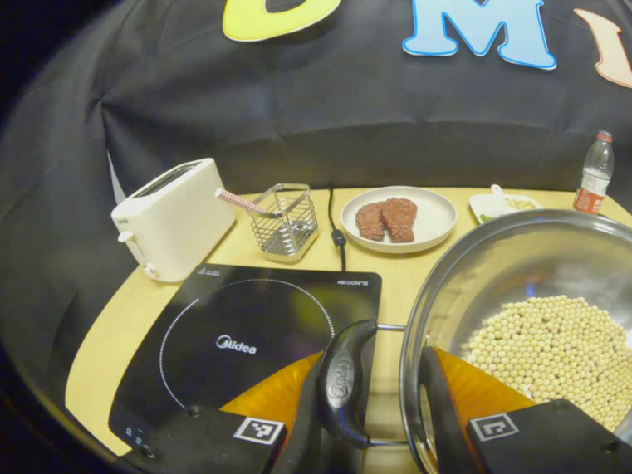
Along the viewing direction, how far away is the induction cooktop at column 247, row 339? About 26.1 centimeters.
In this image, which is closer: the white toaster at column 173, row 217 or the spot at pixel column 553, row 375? The spot at pixel column 553, row 375 is closer.
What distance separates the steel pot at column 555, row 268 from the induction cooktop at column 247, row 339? approx 32.8 centimeters
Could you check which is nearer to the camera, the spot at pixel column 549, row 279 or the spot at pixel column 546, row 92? The spot at pixel column 549, row 279, it seems.
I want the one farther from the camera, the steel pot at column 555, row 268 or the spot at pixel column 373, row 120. the spot at pixel column 373, row 120
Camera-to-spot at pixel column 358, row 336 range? It's about 14.1 centimeters away.
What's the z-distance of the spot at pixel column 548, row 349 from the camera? 13.7 centimeters or so.
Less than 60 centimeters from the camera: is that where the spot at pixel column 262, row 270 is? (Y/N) Y.
